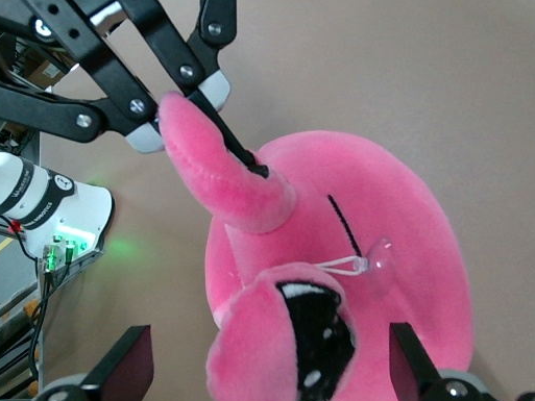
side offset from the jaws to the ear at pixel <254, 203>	0.008 m left
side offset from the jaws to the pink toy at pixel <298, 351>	0.011 m right
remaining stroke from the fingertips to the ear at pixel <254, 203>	0.026 m
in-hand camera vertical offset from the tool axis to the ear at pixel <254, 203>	0.048 m up
